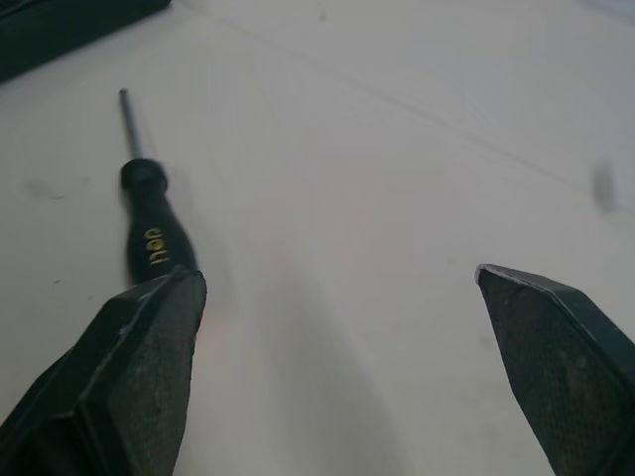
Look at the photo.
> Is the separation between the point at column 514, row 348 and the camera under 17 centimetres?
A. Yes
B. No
A.
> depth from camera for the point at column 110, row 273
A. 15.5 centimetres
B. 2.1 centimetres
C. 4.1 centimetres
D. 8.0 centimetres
A.
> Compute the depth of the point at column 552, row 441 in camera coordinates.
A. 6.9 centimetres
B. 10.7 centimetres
A.
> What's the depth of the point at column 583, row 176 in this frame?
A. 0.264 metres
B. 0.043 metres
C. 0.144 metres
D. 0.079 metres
A.
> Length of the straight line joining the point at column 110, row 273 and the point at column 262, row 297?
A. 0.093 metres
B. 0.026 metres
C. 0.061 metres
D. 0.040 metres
C.
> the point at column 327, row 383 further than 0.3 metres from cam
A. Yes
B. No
B.
